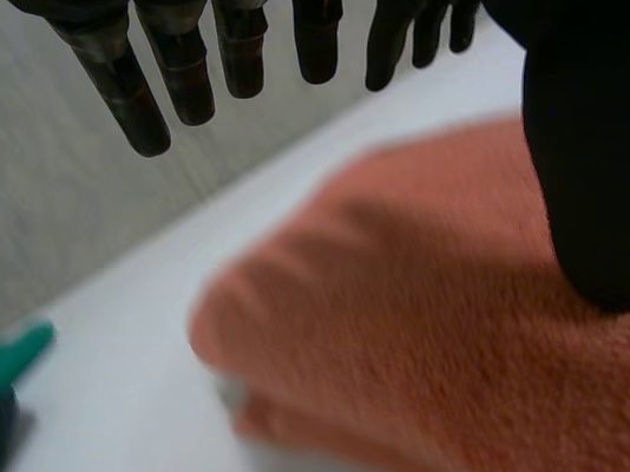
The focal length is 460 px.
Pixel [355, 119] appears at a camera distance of 65 cm.
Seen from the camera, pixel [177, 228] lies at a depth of 62 cm.
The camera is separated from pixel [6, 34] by 53 cm.
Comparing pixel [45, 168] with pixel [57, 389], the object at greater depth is pixel [45, 168].
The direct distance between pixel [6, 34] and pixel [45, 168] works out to 15 cm.
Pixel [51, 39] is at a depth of 55 cm.
